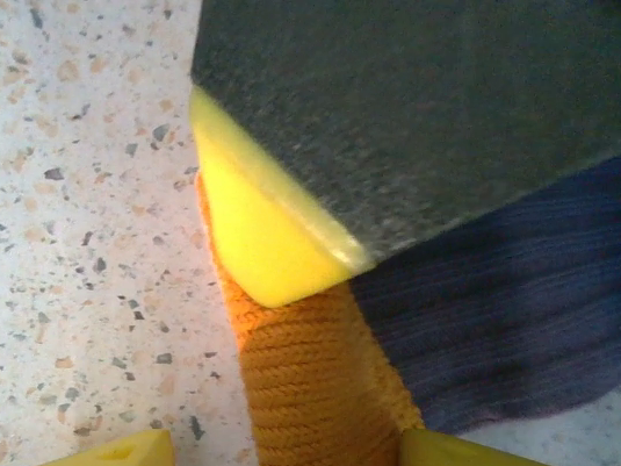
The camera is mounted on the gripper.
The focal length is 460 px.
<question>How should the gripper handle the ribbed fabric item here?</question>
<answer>Pinch it gently and lift slowly so that the knit doesn't snag or stretch.</answer>
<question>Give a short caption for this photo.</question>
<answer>Knitted fabrics on a speckled surface</answer>
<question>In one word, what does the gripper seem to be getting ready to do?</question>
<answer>Grasping</answer>
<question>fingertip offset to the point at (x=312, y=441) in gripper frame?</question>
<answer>Right: 0.2 inches, then up: 0.4 inches, then back: 0.3 inches.</answer>
